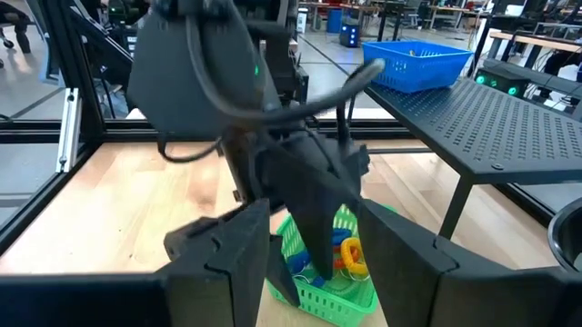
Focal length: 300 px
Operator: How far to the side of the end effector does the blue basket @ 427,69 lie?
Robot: 0.192 metres right
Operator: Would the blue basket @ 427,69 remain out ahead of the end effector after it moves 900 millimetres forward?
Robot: no
